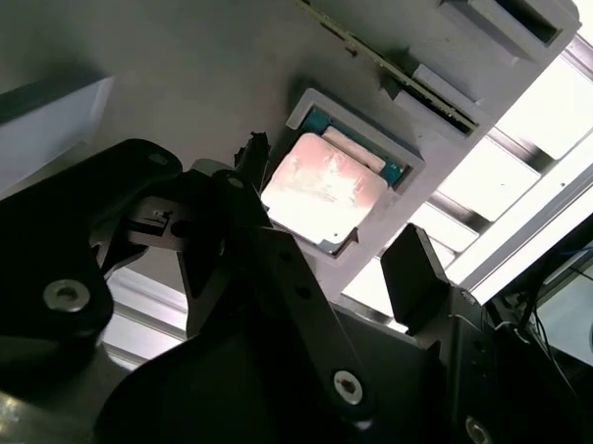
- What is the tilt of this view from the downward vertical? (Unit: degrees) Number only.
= 33
